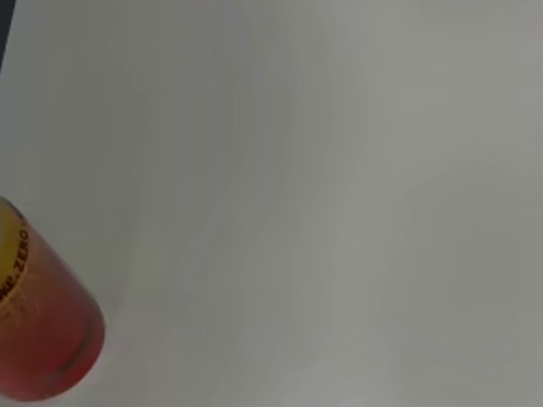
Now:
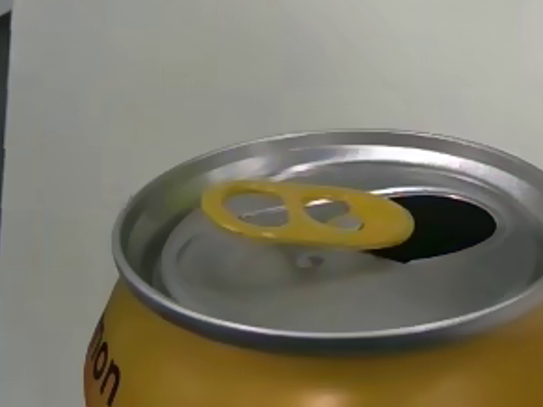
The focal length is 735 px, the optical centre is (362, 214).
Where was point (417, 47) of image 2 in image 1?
[370, 53]
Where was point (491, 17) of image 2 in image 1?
[434, 51]
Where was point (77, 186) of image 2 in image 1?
[68, 67]
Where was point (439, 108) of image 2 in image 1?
[369, 112]
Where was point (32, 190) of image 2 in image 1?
[29, 55]
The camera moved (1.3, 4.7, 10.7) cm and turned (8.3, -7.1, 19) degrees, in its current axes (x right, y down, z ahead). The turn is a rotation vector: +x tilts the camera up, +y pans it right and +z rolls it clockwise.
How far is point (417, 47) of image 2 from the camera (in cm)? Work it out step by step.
Match in image 1: (370, 53)
Lens distortion: small
Corrected for the turn = (370, 53) rotated by (-8.3, 7.1, -19) degrees = (424, 151)
Parallax in y = 151 - 47 = 104 px
Pixels from centre = 151 - 214 = -63 px
Depth = (focal length × move down - pixels from centre × move ahead) / parallax = (735 × 4.7 - (-63) × 10.7) / 104 = (3454.5 - (-674.1)) / 104 = 4128.6 / 104 = 39.7 cm
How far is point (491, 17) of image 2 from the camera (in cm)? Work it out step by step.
Match in image 1: (434, 51)
Lens distortion: small
Corrected for the turn = (434, 51) rotated by (-8.3, 7.1, -19) degrees = (484, 127)
Parallax in y = 127 - 17 = 110 px
Pixels from centre = 127 - 214 = -87 px
Depth = (focal length × move down - pixels from centre × move ahead) / parallax = (735 × 4.7 - (-87) × 10.7) / 110 = (3454.5 - (-930.9)) / 110 = 4385.4 / 110 = 39.9 cm
